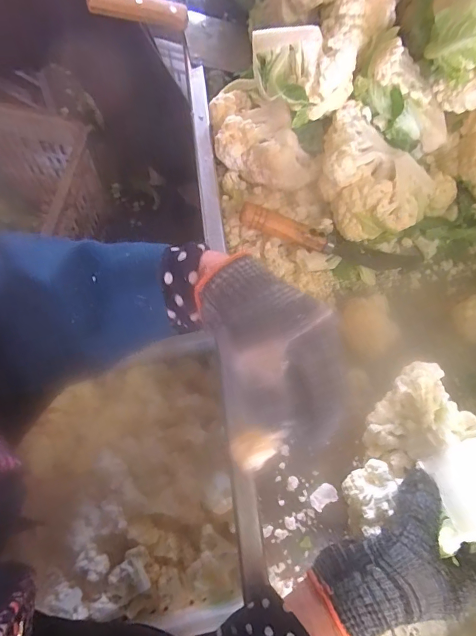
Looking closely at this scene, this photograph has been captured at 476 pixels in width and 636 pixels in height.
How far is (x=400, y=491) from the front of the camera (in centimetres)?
29.1

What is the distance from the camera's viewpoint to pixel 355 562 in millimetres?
262

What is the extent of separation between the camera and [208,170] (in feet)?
1.469

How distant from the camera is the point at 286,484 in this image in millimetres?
381

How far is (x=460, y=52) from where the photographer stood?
367mm

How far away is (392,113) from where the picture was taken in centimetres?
41.3

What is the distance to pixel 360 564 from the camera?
25.9cm

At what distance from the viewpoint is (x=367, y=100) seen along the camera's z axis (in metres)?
0.430

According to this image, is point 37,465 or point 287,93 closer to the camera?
point 287,93

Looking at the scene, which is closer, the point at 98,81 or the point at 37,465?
the point at 37,465

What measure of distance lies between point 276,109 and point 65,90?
0.911m

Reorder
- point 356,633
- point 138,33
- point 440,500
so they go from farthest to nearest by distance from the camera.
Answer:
point 138,33, point 440,500, point 356,633

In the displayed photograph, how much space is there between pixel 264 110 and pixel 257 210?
0.110 meters

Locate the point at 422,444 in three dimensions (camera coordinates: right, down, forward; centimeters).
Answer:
(14.2, 9.8, 29.8)

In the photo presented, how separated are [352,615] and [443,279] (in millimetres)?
367

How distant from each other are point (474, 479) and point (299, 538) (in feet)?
0.571

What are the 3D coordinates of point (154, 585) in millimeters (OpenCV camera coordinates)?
(-107, 343, 492)

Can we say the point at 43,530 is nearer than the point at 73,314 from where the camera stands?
No

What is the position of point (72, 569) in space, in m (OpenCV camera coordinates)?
(-0.206, 0.313, 0.481)

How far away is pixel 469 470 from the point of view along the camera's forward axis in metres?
0.276

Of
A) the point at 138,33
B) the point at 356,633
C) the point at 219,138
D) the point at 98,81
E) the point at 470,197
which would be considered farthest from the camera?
the point at 98,81

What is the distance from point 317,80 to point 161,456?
1.569 feet

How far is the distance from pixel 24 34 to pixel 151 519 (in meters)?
0.759
